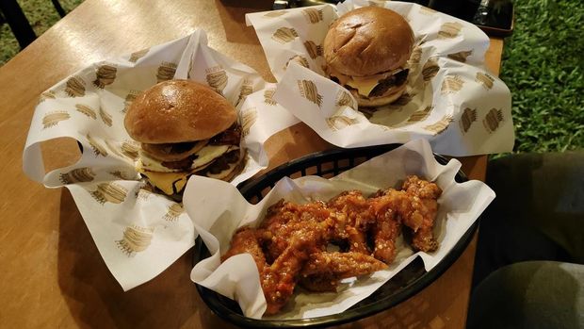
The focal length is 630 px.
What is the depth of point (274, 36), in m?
0.70
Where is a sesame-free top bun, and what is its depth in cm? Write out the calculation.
Location: (178, 113)
Edges: (124, 119), (234, 108)
Span in pixels = sqrt((234 - 124)**2 + (119 - 108)**2) = 111 px
True span ~ 10.5 cm
Distance = focal length * true span / span in pixels = 630 * 10.5 / 111 = 59.6 cm
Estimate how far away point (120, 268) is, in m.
0.52
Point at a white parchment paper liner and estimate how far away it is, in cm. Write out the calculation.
Location: (317, 188)
Edges: (193, 270), (490, 190)
Span in pixels = sqrt((490 - 193)**2 + (270 - 190)**2) = 308 px
True span ~ 25.8 cm
Distance = focal length * true span / span in pixels = 630 * 25.8 / 308 = 52.8 cm
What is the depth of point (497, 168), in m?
0.67
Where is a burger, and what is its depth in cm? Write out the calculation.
Location: (184, 135)
Edges: (129, 107), (242, 163)
Span in pixels = sqrt((242 - 129)**2 + (163 - 107)**2) = 126 px
True span ~ 12.2 cm
Distance = focal length * true span / span in pixels = 630 * 12.2 / 126 = 61.0 cm
